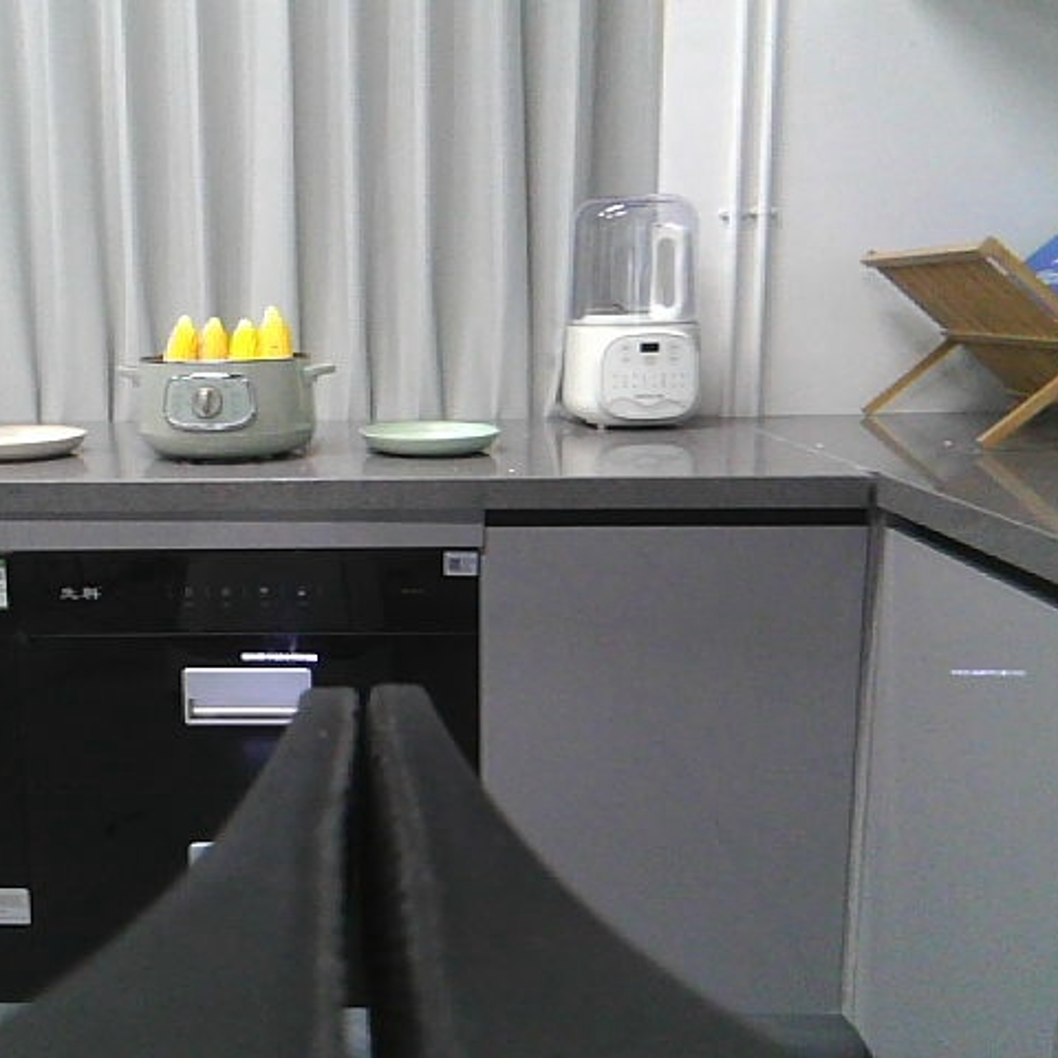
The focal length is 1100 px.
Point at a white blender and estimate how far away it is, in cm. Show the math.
Location: (633, 331)
Edges: (630, 197), (630, 424)
Size in pixels = 424 − 197 = 227 px
Actual size ≈ 35.9 cm
Distance = focal length × actual size / size in pixels = 1100 × 35.9 / 227 = 174.0 cm
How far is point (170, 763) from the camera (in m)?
1.416
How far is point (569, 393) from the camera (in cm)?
181.6
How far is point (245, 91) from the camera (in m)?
1.865
